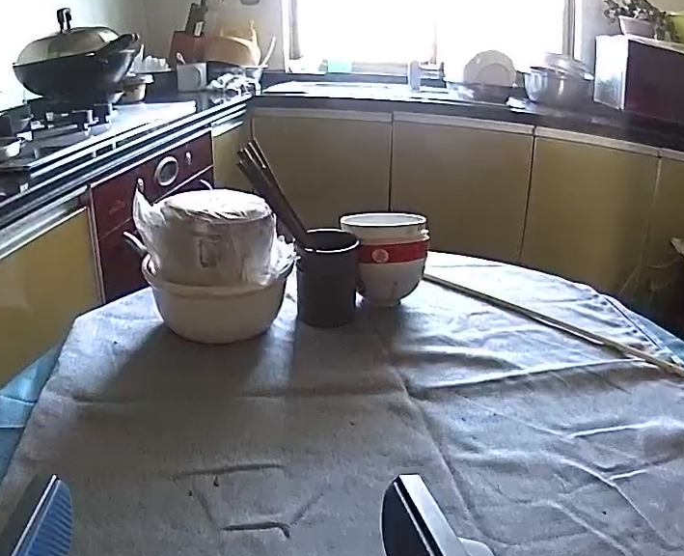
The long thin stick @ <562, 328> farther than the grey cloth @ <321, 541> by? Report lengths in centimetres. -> 34.6 cm.
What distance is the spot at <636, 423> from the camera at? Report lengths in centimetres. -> 57.0 cm.
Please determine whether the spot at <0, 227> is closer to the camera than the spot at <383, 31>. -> Yes.
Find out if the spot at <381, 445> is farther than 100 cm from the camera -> No.
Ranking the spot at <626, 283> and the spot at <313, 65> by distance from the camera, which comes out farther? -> The spot at <313, 65>.
